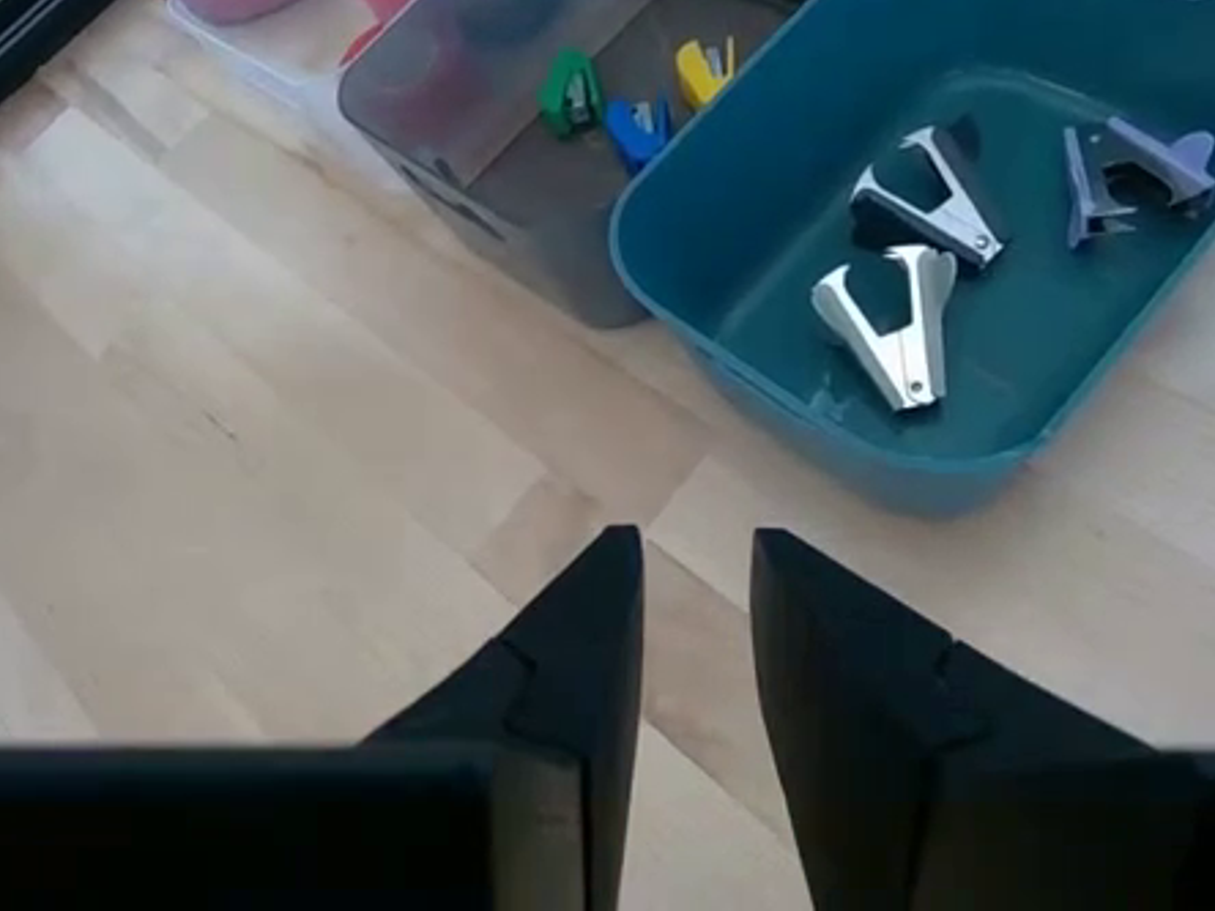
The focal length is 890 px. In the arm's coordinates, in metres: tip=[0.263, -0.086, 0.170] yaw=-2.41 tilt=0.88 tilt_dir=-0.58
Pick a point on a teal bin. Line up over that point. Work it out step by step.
Teal bin: pixel (1035, 351)
Where the gripper would land: (838, 752)
Gap right in the picture ≈ 0.079 m
Gap up in the picture ≈ 0.125 m
Picture right, in the arm's axes = (cos(yaw), sin(yaw)) = (cos(-2.41), sin(-2.41)) = (-0.744, -0.668)
Picture up, in the arm's axes = (-sin(yaw), cos(yaw)) = (0.668, -0.744)
Move = gap right × picture right + gap up × picture up = 0.079 × (-0.744, -0.668) + 0.125 × (0.668, -0.744) = (0.025, -0.146) m
New position = tip + move = (0.263, -0.086) + (0.025, -0.146) = (0.288, -0.232) m
Length of the move = √(0.025² + (-0.146)²) = 0.148 m
Lined up already (within 0.02 m)? 0.148 ≥ 0.02, so no
